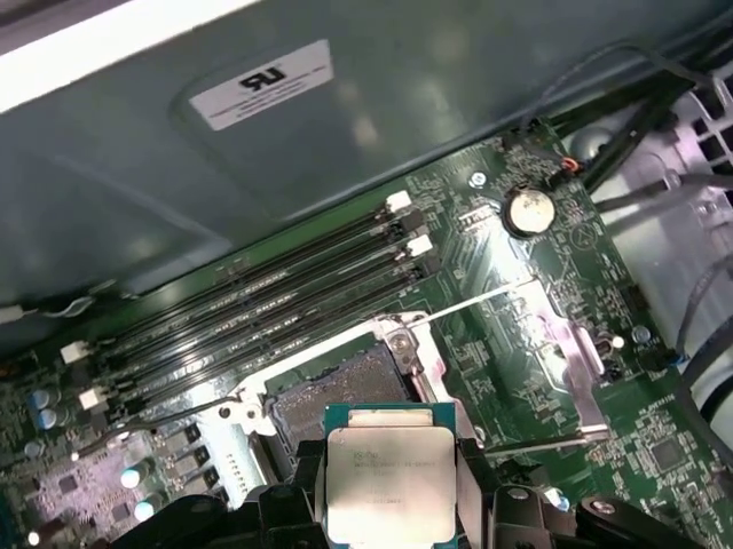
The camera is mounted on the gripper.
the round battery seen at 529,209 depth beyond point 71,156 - 11.1 cm
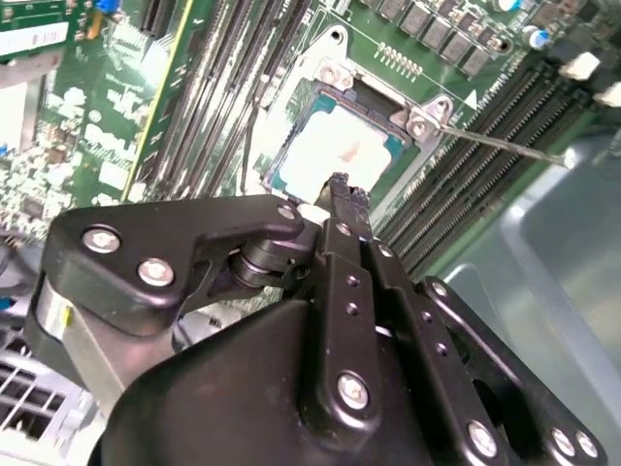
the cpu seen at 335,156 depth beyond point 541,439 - 10.2 cm
